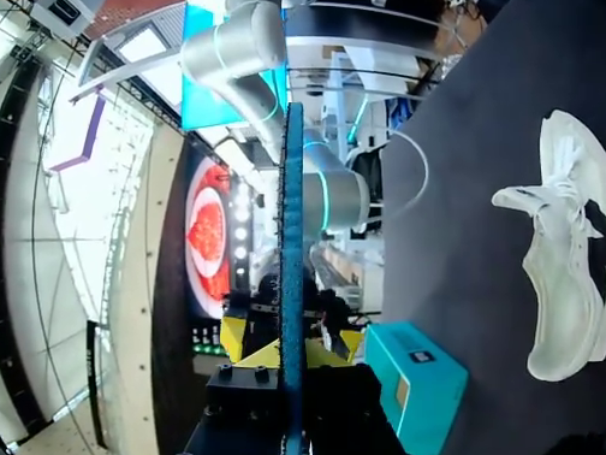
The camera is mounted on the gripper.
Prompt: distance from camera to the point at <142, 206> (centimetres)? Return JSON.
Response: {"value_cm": 492.2}

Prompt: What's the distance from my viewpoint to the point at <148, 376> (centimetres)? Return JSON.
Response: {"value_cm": 425.0}

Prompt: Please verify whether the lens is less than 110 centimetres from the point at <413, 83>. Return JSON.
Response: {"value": false}

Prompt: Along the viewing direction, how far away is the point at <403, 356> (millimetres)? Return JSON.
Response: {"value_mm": 483}

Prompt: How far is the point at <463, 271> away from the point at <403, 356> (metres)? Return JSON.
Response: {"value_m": 0.229}

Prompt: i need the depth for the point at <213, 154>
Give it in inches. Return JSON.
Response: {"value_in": 237.5}

